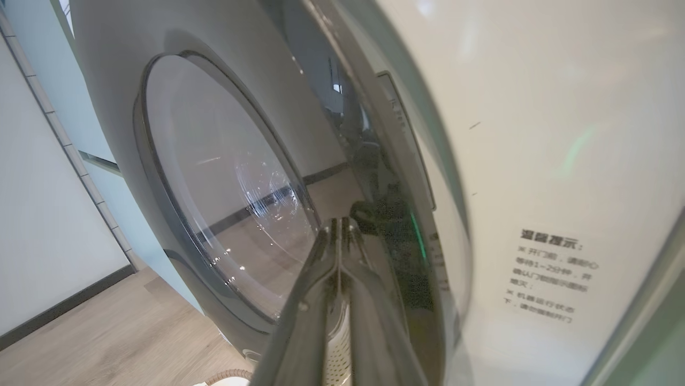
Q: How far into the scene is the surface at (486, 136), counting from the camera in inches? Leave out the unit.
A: 3.3
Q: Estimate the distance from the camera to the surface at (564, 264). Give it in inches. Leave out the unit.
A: 3.5
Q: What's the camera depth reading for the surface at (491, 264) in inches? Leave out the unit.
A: 4.0
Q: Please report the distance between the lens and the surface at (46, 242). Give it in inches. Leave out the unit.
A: 44.7
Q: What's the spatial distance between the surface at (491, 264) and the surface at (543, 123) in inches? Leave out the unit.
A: 2.2
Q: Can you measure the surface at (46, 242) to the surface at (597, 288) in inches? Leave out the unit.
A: 70.5
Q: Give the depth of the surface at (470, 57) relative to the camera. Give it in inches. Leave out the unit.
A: 3.0
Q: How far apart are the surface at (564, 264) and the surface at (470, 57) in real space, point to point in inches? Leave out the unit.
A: 3.1
